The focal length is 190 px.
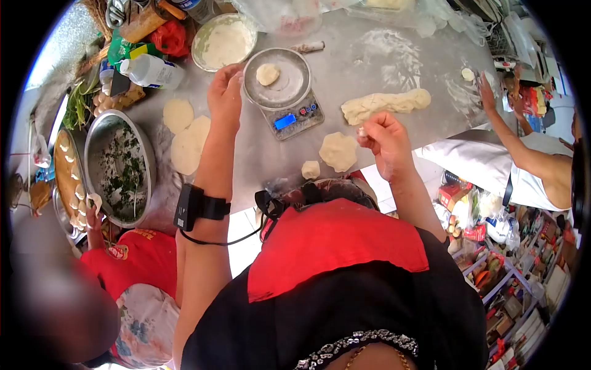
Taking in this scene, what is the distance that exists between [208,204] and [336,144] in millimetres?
355

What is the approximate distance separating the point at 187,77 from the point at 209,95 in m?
0.262

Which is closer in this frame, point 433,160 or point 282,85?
point 282,85

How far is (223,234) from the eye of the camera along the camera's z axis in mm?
314

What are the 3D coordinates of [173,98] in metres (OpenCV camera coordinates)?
(-0.364, -0.257, 0.420)

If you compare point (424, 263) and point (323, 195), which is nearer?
point (424, 263)

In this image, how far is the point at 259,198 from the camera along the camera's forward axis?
45.8 cm

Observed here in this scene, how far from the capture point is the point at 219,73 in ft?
0.863

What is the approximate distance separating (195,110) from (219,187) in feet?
1.019

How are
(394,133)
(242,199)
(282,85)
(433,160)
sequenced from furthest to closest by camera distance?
(433,160)
(242,199)
(282,85)
(394,133)

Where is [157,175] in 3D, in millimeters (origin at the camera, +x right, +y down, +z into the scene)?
(-463, -37, 495)

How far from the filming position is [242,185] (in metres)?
0.530

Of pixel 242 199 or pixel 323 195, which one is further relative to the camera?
pixel 242 199

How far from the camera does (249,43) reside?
14.08 inches

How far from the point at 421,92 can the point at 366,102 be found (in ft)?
0.680

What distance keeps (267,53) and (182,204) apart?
1.185 ft

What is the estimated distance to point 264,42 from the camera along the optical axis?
1.336ft

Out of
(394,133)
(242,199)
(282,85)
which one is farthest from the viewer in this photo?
(242,199)

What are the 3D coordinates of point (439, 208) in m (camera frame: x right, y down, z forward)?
(1.404, 0.225, 1.479)

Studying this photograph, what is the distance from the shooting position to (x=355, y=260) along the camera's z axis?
5.76 inches

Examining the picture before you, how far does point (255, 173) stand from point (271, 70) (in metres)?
0.303

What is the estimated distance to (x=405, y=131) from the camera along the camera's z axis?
25.8cm

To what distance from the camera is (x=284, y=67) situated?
1.241ft
